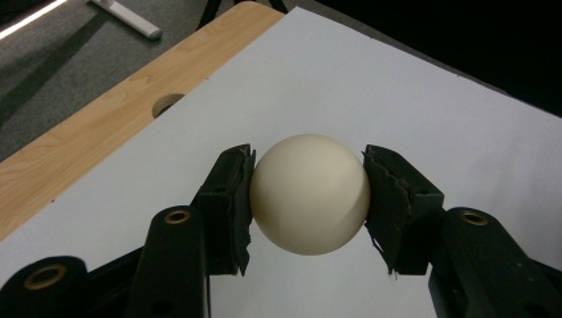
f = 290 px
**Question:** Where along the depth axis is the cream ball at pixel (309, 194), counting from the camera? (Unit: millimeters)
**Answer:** Around 85 mm.

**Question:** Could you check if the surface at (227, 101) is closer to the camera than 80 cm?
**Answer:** Yes

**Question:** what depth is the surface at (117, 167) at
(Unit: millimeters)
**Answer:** Looks like 276 mm.

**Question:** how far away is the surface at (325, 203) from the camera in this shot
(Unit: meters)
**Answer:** Close to 0.084 m.

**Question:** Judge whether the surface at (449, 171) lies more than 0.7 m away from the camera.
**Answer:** No

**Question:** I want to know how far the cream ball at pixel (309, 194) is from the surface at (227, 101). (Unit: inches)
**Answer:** roughly 10.4 in

